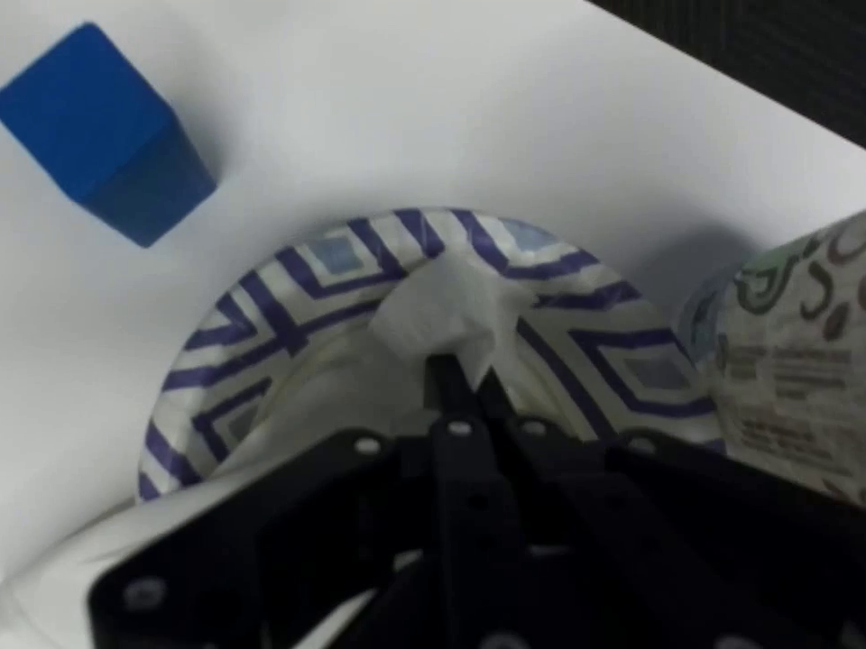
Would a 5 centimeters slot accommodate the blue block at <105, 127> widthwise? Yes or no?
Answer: Yes.
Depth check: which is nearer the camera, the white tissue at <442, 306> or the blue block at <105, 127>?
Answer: The blue block.
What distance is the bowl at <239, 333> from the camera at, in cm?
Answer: 19 centimeters.
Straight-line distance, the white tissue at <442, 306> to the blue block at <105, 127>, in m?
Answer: 0.09 meters.
